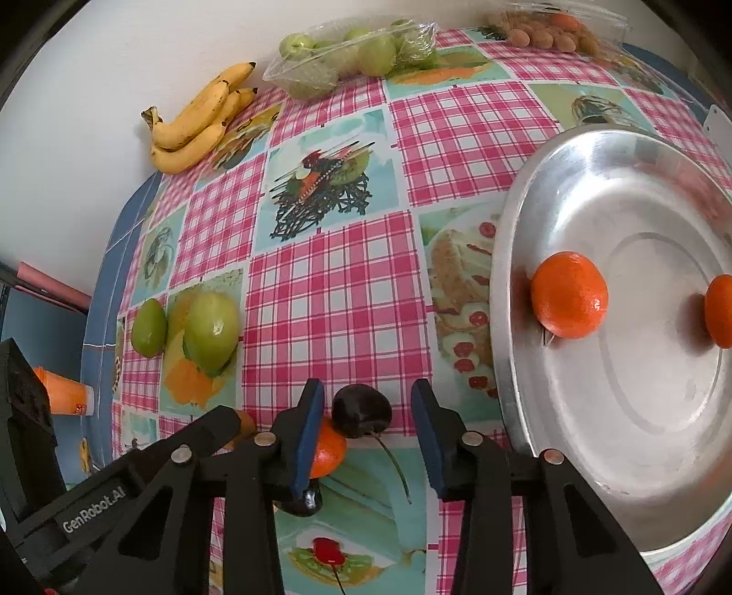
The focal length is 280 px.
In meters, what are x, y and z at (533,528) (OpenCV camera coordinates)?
(0.047, 0.059, 0.050)

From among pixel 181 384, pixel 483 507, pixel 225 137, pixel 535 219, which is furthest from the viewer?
pixel 225 137

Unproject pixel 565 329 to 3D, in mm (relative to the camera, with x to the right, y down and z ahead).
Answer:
(82, 6, 93)

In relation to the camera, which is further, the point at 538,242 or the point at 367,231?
the point at 367,231

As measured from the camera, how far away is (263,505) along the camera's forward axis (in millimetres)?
51

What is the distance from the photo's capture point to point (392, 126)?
0.608ft

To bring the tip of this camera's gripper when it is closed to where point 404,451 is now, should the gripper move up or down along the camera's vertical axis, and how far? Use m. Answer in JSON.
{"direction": "down", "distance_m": 0.031}

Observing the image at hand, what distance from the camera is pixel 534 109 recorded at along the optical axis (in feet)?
0.47

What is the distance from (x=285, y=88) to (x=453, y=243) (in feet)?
0.83

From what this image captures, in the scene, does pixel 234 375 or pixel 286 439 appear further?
pixel 234 375

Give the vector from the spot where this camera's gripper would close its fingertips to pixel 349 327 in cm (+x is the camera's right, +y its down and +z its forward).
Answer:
(-0.9, -3.0, 2.5)

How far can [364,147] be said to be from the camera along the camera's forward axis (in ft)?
0.62

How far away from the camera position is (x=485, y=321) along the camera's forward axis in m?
0.13

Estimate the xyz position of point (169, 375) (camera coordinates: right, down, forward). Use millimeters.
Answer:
(-180, 56, 209)

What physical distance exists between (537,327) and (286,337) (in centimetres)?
13.9

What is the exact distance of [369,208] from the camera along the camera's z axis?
17.0 cm

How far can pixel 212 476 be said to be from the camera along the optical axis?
0.06m

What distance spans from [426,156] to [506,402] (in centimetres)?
16.0

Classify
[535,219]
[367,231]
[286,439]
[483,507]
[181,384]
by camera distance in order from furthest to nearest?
[181,384] → [367,231] → [535,219] → [286,439] → [483,507]

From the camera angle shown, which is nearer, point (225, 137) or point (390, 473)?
point (390, 473)

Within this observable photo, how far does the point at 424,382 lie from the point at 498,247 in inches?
2.46

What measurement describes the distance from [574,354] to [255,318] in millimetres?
192

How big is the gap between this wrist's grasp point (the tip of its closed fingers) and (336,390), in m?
0.03

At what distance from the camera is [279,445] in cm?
7.6

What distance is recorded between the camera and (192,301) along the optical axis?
0.716ft

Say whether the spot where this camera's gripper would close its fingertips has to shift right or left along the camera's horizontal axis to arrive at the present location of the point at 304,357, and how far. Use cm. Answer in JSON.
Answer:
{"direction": "left", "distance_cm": 3.6}

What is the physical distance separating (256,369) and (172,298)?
14.8 cm
